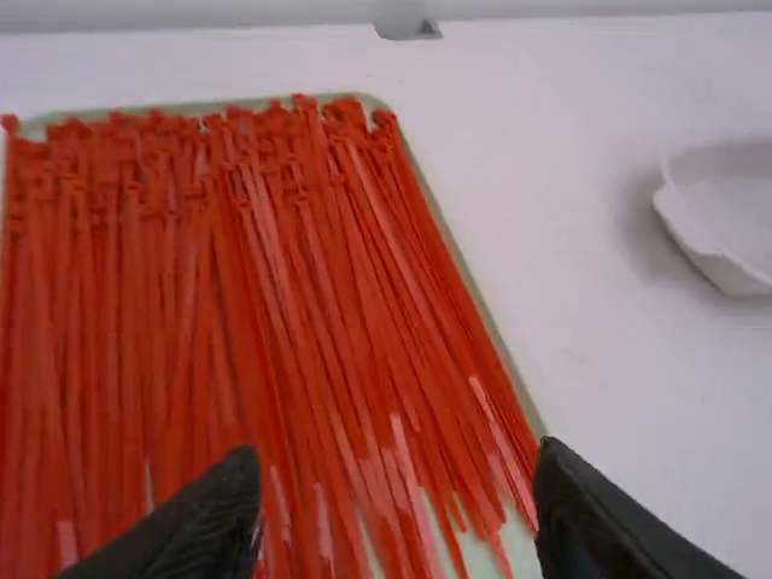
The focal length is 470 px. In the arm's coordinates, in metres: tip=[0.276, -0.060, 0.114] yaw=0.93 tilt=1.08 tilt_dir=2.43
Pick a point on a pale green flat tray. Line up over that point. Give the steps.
Pale green flat tray: at (522, 392)
Spot straight below the gripper: (355, 555)
Error right in the image: about 0.091 m
Error up in the image: about 0.082 m
Image right, in the arm's axes = (cos(yaw), sin(yaw)) = (cos(0.93), sin(0.93)) = (0.598, 0.802)
Image up, in the arm's axes = (-sin(yaw), cos(yaw)) = (-0.802, 0.598)
Move = error right * image right + error up * image up = 0.091 * (0.598, 0.802) + 0.082 * (-0.802, 0.598) = (-0.011, 0.122) m
New position = tip + move = (0.276, -0.060) + (-0.011, 0.122) = (0.265, 0.062) m
Length of the move = sqrt((-0.011)^2 + 0.122^2) = 0.122 m
Lined up before moving (within 0.02 m)? 0.122 >= 0.02, so no
